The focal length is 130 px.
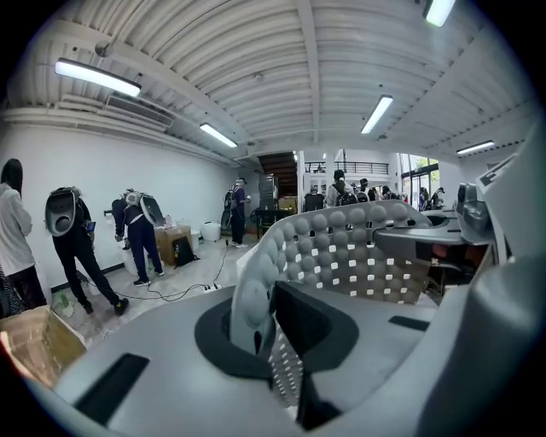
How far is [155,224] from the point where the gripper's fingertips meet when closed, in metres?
1.928

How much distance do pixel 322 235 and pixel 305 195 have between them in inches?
153.56

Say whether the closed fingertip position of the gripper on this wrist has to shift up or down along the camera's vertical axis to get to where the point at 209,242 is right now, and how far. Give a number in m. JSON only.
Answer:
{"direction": "down", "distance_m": 0.615}

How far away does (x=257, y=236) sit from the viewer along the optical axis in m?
3.724

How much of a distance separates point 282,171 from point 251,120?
7.999ft

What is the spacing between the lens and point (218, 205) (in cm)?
410.4

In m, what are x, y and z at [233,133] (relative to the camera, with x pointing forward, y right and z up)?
(2.760, -0.962, 2.077)

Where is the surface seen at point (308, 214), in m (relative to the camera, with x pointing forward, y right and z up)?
(0.153, 0.043, 0.005)

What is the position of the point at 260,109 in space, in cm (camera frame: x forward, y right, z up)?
(202.2, -22.9, 206.5)

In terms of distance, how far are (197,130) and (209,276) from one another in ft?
9.988

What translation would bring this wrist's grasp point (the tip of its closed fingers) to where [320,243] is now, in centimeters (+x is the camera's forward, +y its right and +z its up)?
(4.6, 5.2, 2.1)

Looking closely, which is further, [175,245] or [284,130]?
[284,130]

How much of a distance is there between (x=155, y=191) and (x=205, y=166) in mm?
1665

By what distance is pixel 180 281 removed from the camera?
1.549 m

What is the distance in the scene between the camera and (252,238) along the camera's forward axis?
3.625 metres

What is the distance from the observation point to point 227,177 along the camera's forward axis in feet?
14.415

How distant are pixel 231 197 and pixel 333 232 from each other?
2.776m

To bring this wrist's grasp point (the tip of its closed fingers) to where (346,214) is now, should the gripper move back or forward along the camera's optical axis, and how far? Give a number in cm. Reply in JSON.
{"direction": "forward", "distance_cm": 4.2}

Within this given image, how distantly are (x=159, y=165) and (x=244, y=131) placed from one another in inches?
81.26

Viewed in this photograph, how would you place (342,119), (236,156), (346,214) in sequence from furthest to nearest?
1. (236,156)
2. (342,119)
3. (346,214)

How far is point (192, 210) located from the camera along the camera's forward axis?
314.2cm

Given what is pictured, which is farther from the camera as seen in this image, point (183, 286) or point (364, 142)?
point (364, 142)

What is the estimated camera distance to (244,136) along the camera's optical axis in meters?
2.874

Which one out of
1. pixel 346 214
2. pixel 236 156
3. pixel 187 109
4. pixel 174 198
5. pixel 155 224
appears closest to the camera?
pixel 346 214

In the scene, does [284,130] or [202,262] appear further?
[284,130]

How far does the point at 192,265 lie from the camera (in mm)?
2028

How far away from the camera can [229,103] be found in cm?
176.9
